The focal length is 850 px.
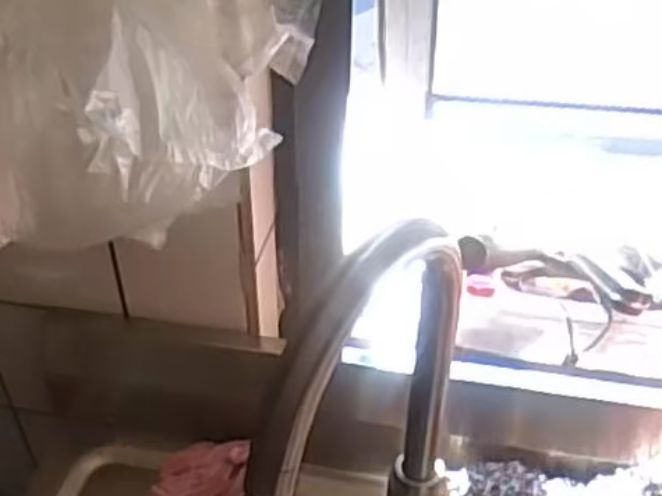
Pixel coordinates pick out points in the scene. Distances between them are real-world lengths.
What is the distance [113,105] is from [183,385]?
399mm

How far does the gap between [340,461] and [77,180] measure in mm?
640

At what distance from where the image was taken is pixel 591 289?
0.667 metres

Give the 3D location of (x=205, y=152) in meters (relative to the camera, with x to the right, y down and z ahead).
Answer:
(-0.062, -0.045, 0.414)

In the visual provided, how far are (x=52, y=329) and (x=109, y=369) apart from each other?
63mm

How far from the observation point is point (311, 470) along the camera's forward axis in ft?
2.270

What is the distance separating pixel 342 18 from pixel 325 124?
0.080 m

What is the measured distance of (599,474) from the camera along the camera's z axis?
2.030 feet

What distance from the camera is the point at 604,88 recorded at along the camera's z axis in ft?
3.193

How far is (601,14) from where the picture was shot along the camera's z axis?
94.4cm

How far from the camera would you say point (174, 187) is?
41.3 cm

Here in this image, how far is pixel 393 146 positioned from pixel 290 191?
29.8cm

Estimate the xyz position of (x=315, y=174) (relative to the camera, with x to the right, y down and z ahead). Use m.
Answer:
(-0.014, -0.050, 0.627)

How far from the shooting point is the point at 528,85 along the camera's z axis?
1.010 meters

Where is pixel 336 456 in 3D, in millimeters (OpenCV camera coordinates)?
(5, 241, 965)

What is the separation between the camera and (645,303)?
0.635 metres

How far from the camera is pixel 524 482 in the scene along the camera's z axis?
61.1cm
